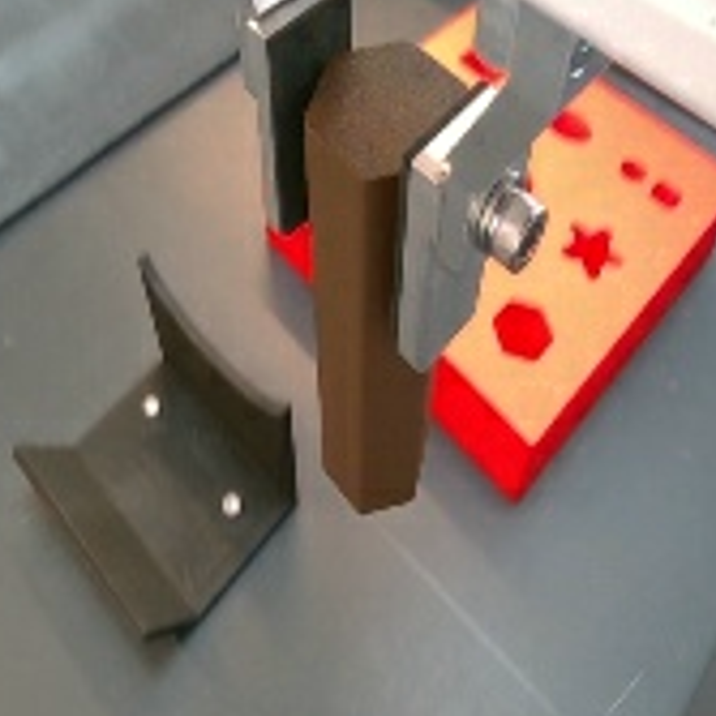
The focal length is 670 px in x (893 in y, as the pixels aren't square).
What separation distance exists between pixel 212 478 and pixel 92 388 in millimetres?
102

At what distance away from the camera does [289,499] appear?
383mm

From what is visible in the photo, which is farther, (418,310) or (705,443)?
(705,443)

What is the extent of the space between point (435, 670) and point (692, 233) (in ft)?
0.863

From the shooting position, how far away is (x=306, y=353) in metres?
0.444

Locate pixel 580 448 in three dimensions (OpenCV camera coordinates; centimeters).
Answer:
(13.6, 4.2, 41.3)

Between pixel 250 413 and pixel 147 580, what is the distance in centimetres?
8.6

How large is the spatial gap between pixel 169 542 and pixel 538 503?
0.214 m

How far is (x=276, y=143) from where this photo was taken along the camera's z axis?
0.140 meters

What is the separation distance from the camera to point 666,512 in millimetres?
393

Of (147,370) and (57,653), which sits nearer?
(57,653)

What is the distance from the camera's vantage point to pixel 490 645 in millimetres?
355

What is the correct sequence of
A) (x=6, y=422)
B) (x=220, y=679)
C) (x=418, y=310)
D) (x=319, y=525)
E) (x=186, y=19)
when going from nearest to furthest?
(x=418, y=310), (x=220, y=679), (x=319, y=525), (x=6, y=422), (x=186, y=19)

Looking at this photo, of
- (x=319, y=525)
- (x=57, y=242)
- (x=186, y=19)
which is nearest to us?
(x=319, y=525)

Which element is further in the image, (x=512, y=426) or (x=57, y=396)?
(x=57, y=396)

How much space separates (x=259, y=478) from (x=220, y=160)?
0.229m

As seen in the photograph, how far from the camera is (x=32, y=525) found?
382 millimetres

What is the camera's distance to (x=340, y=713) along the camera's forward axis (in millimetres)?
336

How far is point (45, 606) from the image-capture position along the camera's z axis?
359 mm

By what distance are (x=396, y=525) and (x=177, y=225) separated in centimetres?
24.4

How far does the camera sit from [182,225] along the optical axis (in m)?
0.500

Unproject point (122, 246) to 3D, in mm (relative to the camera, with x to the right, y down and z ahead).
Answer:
(-174, -61, 489)

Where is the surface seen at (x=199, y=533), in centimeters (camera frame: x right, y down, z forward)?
(-9.0, 7.5, 37.4)
